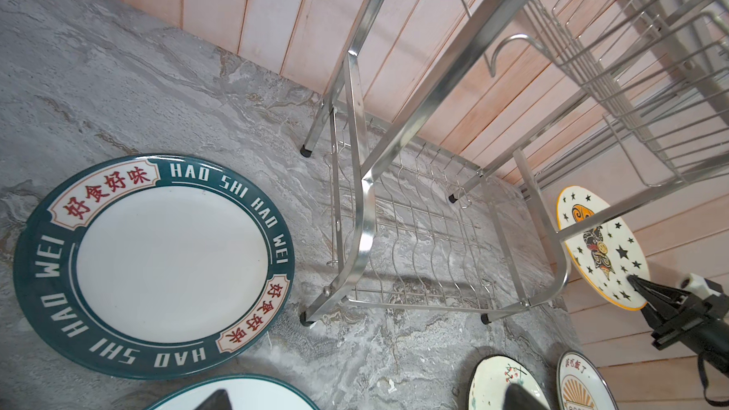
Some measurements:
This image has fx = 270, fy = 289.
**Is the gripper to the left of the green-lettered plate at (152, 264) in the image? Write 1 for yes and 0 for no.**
0

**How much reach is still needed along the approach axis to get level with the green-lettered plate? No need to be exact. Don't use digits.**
fifteen centimetres

